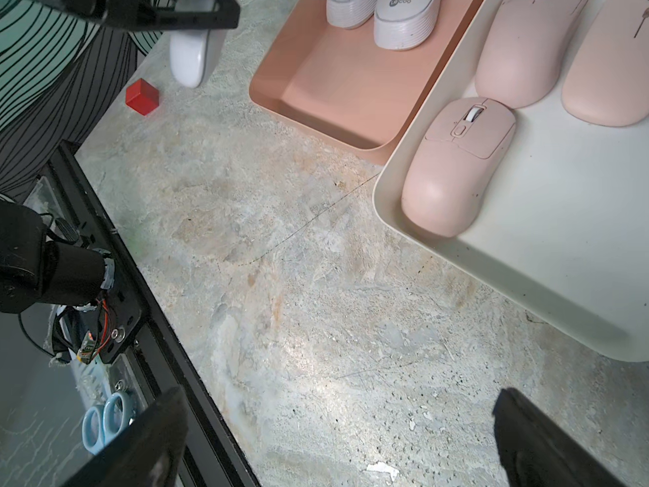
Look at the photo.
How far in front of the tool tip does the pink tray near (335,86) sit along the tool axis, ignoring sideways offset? 12.5 inches
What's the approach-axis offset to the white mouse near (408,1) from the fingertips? 11.7 inches
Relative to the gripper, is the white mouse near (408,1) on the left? No
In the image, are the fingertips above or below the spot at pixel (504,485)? Above
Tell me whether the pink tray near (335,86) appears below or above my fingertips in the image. Above
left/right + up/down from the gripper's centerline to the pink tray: 0.1 inches to the left; 1.8 inches up
